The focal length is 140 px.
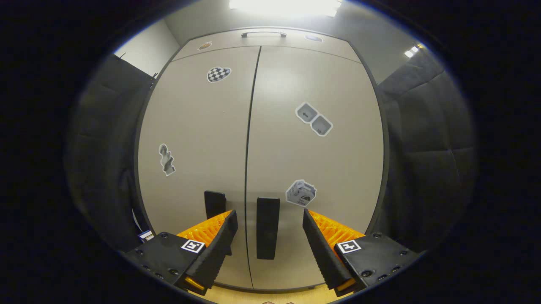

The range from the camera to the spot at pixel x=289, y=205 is 17.2 cm.
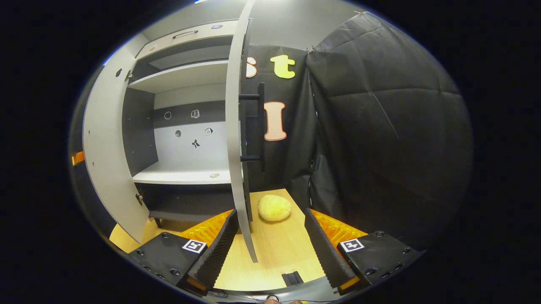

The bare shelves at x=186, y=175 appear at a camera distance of 35.9 cm.
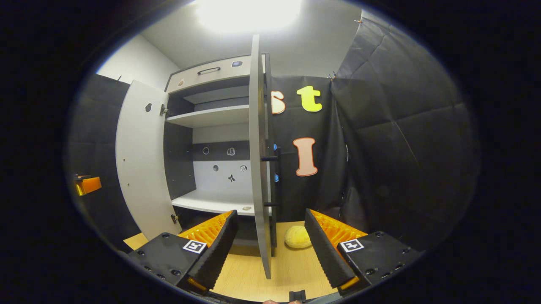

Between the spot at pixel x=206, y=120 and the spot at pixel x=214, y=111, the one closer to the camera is the spot at pixel x=214, y=111.
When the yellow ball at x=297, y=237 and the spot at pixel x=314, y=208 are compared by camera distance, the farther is the spot at pixel x=314, y=208.
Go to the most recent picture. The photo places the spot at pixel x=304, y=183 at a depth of 84.9 cm.
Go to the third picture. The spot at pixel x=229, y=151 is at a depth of 60.8 cm.
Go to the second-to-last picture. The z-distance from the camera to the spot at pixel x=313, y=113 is 85.6 cm.
